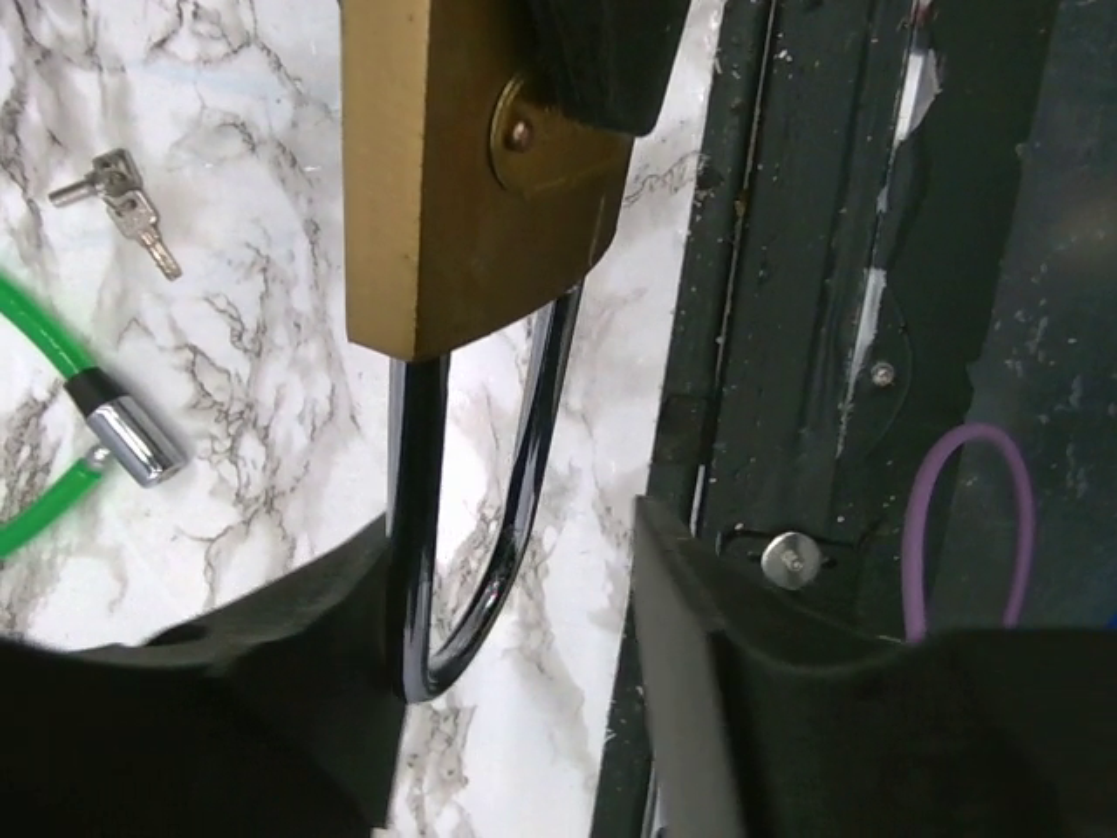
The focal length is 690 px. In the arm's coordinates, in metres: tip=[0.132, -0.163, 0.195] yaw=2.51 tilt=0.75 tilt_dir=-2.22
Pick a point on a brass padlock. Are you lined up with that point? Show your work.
Brass padlock: at (482, 199)
Where the gripper would land if it went straight down: (545, 418)
Gap right in the image ≈ -0.002 m
Gap up in the image ≈ 0.050 m
Image right, in the arm's axes = (cos(yaw), sin(yaw)) = (cos(2.51), sin(2.51)) = (-0.807, 0.590)
Image up, in the arm's axes = (-sin(yaw), cos(yaw)) = (-0.590, -0.807)
Move = gap right × image right + gap up × image up = -0.002 × (-0.807, 0.590) + 0.050 × (-0.590, -0.807) = (-0.028, -0.042) m
New position = tip + move = (0.132, -0.163) + (-0.028, -0.042) = (0.104, -0.205) m
Distance to move = √((-0.028)² + (-0.042)²) = 0.050 m
Lined up (within 0.02 m)? 0.050 ≥ 0.02, so no
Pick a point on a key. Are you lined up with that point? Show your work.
Key: at (133, 213)
Where the gripper would land if it went straight down: (545, 418)
Gap right in the image ≈ -0.184 m
Gap up in the image ≈ 0.094 m
Image right, in the arm's axes = (cos(yaw), sin(yaw)) = (cos(2.51), sin(2.51)) = (-0.807, 0.590)
Image up, in the arm's axes = (-sin(yaw), cos(yaw)) = (-0.590, -0.807)
Move = gap right × image right + gap up × image up = -0.184 × (-0.807, 0.590) + 0.094 × (-0.590, -0.807) = (0.093, -0.184) m
New position = tip + move = (0.132, -0.163) + (0.093, -0.184) = (0.225, -0.347) m
Distance to move = √(0.093² + (-0.184)²) = 0.206 m
Lined up (within 0.02 m)? 0.206 ≥ 0.02, so no
